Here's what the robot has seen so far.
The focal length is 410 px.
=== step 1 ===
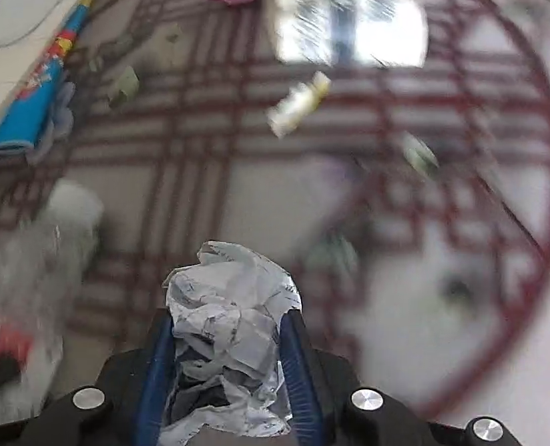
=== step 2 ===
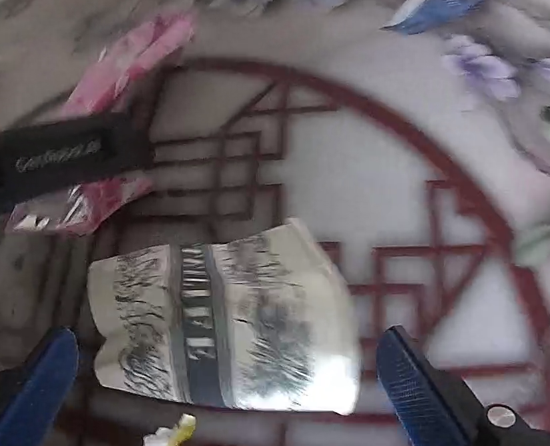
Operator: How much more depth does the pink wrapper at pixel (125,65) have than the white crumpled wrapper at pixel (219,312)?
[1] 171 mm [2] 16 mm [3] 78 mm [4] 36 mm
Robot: 3
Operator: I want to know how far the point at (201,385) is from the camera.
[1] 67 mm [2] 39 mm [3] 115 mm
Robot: 3
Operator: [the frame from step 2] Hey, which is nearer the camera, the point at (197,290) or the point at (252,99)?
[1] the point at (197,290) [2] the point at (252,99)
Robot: 1
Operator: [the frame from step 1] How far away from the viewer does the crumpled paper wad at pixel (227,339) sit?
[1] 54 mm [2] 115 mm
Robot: 2
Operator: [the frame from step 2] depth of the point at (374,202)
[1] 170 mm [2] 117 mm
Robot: 1
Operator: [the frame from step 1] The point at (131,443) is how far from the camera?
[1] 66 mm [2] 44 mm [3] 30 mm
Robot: 1
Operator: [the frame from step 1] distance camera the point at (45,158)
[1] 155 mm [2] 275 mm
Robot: 2
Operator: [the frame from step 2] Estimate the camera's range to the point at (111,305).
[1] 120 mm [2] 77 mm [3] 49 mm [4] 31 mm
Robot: 1
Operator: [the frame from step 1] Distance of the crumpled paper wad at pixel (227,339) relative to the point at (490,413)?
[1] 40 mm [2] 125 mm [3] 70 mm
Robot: 2
